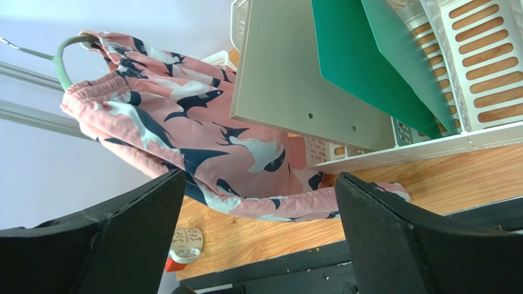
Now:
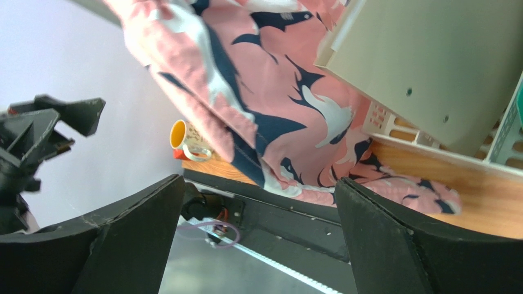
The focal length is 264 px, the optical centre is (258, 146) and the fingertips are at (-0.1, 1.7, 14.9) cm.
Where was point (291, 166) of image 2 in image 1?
[231, 189]
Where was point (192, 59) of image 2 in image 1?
[126, 124]
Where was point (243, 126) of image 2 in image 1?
[172, 156]
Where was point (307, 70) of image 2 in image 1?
[232, 127]
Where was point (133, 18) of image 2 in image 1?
[83, 113]
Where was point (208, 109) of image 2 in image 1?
[144, 152]
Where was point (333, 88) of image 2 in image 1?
[257, 133]
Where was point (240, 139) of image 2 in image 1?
[173, 167]
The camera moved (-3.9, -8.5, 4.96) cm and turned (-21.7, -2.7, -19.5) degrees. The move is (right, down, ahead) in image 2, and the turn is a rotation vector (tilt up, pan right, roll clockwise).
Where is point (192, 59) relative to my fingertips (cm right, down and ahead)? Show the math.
In image 1: (126, 124)
Lens distortion: small
Without the rotation = (126, 124) rotated by (21.7, 2.7, 19.5) degrees = (158, -31)
Parallax in y = -31 − 59 = -90 px
Pixels from centre = -31 − 146 = -177 px
Depth = (focal length × move down − pixels from centre × move ahead) ÷ parallax = (264 × (-8.5) − (-177) × 4.96) ÷ (-90) = (-2244 − (-877.92)) ÷ (-90) = -1366.08 ÷ (-90) = 15.2 cm
Right of the camera = (x − centre x) × depth ÷ focal length = (192 − 258) × 15.2 ÷ 264 = -3.8 cm
Down from the camera = (y − centre y) × depth ÷ focal length = (59 − 146) × 15.2 ÷ 264 = -5.0 cm
From the fingertips = (right, down, depth) − fingertips = (-3.8, -5.0, 15.2) − (-0.1, 1.7, 14.9) = (-3.7, -6.7, 0.3) cm
Would closing now pinch that exact spot? no
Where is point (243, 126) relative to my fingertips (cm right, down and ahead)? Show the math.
In image 1: (172, 156)
Lens distortion: small
Without the rotation = (172, 156) rotated by (21.7, 2.7, 19.5) degrees = (199, 25)
Parallax in y = 25 − 126 = -101 px
Pixels from centre = 25 − 146 = -121 px
Depth = (focal length × move down − pixels from centre × move ahead) ÷ parallax = (264 × (-8.5) − (-121) × 4.96) ÷ (-101) = (-2244 − (-600.16)) ÷ (-101) = -1643.84 ÷ (-101) = 16.3 cm
Right of the camera = (x − centre x) × depth ÷ focal length = (243 − 258) × 16.3 ÷ 264 = -0.9 cm
Down from the camera = (y − centre y) × depth ÷ focal length = (126 − 146) × 16.3 ÷ 264 = -1.2 cm
From the fingertips = (right, down, depth) − fingertips = (-0.9, -1.2, 16.3) − (-0.1, 1.7, 14.9) = (-0.8, -2.9, 1.4) cm
Would closing now pinch that exact spot? no
